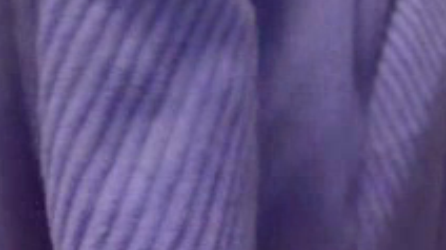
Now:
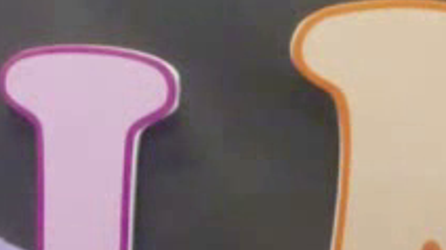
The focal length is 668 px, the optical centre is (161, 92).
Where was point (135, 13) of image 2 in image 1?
out of view
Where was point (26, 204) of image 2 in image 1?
out of view
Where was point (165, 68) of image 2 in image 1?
out of view
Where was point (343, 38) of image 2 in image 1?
out of view
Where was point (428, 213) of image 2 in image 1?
out of view
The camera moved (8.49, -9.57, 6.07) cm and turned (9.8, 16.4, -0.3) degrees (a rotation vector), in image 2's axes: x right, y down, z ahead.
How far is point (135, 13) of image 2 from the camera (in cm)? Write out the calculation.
Match in image 1: out of view, so can't triangulate
Estimated depth ≈ 43.0 cm
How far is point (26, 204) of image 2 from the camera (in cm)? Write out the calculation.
Match in image 1: out of view, so can't triangulate
Estimated depth ≈ 44.1 cm
